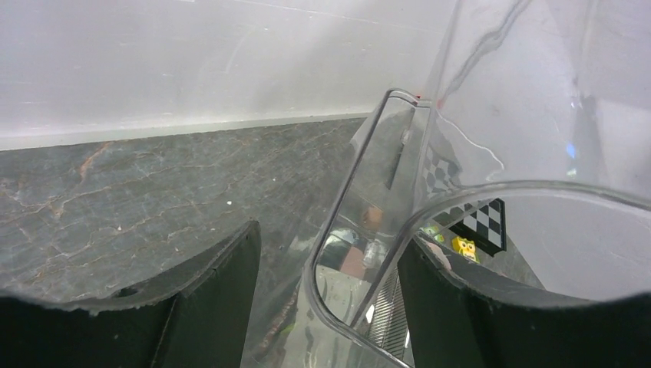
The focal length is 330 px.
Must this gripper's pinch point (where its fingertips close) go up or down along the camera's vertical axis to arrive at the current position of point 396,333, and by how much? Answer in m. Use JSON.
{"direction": "down", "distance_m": 0.158}

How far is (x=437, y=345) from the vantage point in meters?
0.091

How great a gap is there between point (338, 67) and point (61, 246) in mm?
539

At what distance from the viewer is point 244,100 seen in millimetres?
623

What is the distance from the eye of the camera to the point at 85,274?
40.6 cm

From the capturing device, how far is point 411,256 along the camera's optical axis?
0.117 meters

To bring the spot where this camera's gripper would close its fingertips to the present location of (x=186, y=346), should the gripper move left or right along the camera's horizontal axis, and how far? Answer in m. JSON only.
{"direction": "left", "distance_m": 0.030}

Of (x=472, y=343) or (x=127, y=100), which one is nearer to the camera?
(x=472, y=343)

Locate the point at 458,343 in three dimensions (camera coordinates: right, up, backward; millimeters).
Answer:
(29, -36, -76)

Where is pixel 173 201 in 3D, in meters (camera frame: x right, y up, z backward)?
(-0.240, -0.025, -0.505)

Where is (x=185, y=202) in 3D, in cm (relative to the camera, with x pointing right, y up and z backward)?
(-22.5, -2.7, -51.2)

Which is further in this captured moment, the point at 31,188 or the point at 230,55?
the point at 230,55

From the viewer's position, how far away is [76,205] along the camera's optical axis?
44.2 cm

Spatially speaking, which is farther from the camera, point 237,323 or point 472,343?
point 237,323

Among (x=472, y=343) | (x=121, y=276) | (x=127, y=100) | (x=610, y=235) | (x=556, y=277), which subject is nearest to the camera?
(x=472, y=343)

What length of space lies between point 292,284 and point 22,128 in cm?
44.4

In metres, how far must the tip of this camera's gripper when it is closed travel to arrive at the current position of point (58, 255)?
0.424

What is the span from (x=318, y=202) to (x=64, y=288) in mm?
387

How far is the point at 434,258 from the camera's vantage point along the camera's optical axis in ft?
0.315

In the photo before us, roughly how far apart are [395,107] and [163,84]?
0.390 m

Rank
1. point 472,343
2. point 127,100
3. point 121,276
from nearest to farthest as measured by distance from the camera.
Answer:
point 472,343
point 121,276
point 127,100

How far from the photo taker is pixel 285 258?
535mm

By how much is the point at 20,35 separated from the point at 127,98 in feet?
0.464

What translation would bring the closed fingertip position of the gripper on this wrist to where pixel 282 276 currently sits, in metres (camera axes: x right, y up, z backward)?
(-0.073, -0.124, -0.367)

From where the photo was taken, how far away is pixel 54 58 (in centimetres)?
40.7

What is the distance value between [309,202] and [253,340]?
0.839 feet

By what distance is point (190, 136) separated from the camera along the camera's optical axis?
58.0 centimetres
